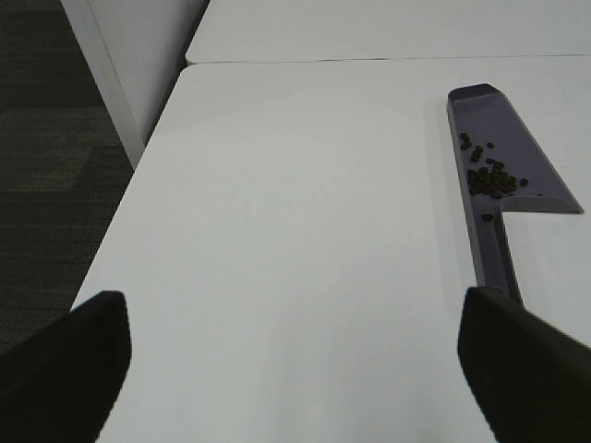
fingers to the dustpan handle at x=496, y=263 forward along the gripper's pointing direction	11 inches
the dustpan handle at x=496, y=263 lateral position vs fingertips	right by 8 inches
